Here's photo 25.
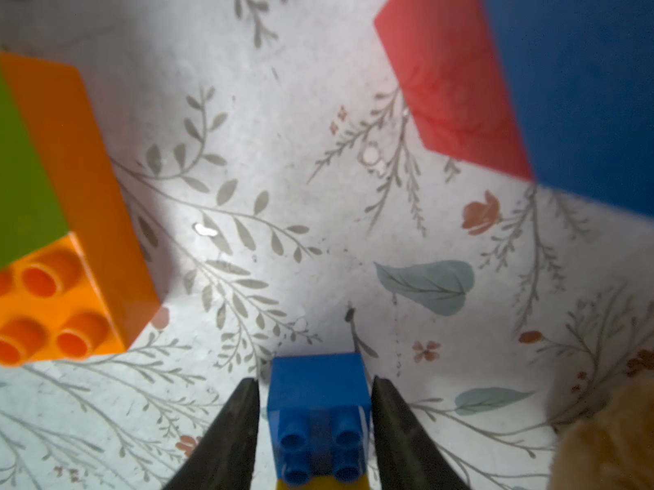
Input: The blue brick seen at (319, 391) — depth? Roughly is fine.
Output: Somewhere near 8 cm.
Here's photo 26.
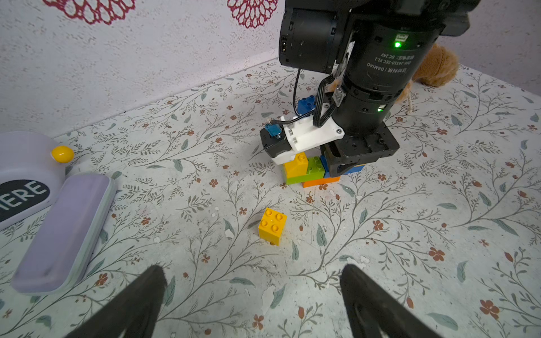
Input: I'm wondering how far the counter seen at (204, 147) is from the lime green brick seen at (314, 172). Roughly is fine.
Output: I get 24 cm.
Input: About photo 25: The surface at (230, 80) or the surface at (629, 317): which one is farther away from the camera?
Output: The surface at (629, 317), I'd say.
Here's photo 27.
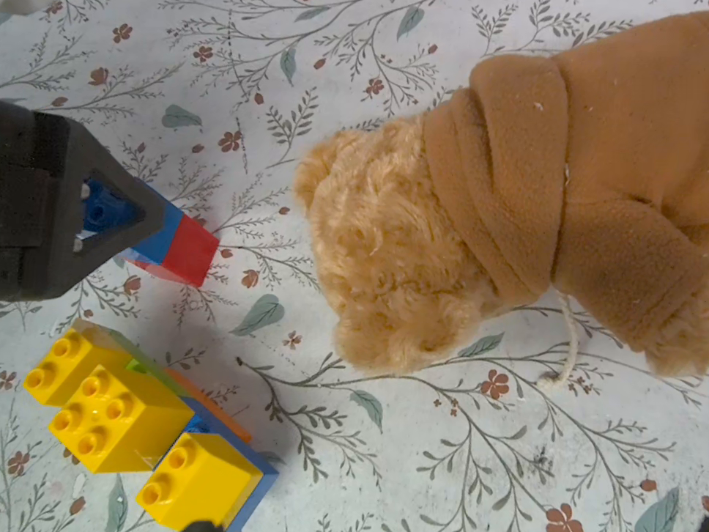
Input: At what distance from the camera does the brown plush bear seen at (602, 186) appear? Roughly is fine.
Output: 19 cm or so.
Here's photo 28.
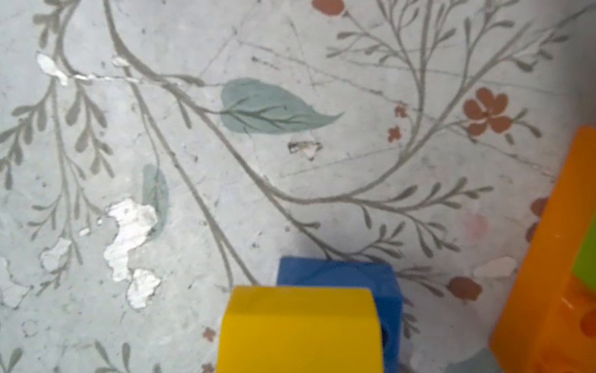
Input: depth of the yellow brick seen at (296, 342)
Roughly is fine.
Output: Approximately 9 cm.
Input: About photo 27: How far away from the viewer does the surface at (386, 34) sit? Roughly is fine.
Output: Somewhere near 38 cm.
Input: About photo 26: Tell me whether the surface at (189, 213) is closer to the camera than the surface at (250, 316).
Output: No
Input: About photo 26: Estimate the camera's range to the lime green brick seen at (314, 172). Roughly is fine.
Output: Depth: 27 cm.
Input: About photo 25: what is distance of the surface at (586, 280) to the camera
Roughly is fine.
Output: I'd estimate 10 cm.
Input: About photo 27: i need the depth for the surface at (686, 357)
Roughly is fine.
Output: I'd say 17 cm.
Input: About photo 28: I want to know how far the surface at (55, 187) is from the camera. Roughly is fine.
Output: About 13 cm from the camera.
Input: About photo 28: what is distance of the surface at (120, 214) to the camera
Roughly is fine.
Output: Approximately 13 cm.
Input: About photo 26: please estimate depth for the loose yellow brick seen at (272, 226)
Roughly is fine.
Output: The depth is 26 cm.
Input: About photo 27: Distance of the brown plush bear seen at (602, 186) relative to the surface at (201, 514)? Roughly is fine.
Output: Approximately 22 cm.
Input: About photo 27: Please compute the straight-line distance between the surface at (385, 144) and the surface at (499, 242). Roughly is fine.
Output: Roughly 7 cm.
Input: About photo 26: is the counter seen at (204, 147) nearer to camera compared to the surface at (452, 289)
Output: No
